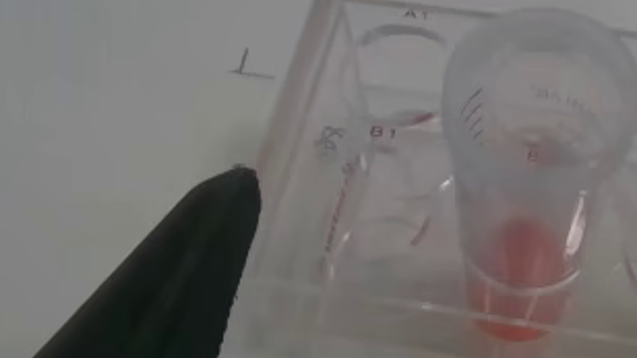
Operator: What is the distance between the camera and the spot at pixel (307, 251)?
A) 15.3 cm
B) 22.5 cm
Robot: B)
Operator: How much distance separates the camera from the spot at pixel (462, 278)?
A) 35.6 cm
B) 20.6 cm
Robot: B)
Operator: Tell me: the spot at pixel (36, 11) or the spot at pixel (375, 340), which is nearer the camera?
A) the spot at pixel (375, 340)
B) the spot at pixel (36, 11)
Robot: A)
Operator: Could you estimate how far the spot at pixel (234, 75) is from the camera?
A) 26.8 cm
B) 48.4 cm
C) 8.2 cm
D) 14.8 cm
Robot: A)
